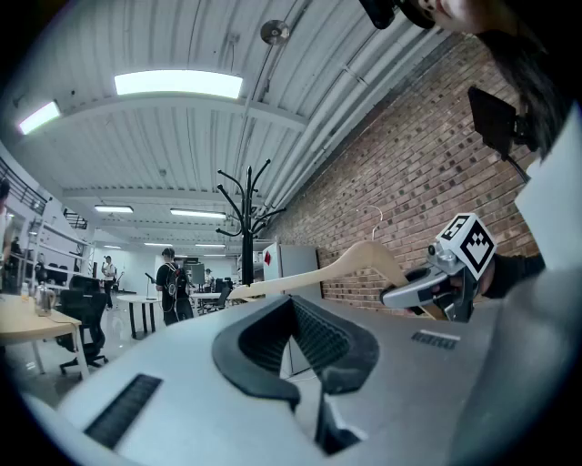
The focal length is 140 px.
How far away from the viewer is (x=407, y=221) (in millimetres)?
846

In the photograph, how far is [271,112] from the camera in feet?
3.877

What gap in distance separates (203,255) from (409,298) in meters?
5.510

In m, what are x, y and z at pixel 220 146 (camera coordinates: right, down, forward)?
(-1.020, -1.227, 1.662)

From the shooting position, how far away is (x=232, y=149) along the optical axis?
5.775 ft

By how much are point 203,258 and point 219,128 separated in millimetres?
4499

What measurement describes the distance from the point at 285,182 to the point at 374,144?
1402mm

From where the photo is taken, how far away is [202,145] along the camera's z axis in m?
1.550

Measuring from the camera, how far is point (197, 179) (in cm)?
220.0

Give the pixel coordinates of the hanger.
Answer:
(346, 265)

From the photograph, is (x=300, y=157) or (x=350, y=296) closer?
(x=350, y=296)

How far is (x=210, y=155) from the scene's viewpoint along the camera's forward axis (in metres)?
1.754

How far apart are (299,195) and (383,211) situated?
58.39 inches

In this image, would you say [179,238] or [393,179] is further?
[179,238]

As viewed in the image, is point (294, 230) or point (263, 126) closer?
point (263, 126)

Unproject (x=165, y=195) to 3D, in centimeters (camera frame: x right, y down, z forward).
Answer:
(-259.4, -75.9, 217.9)

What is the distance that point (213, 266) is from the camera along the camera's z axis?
4.526 m

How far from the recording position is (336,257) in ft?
4.908
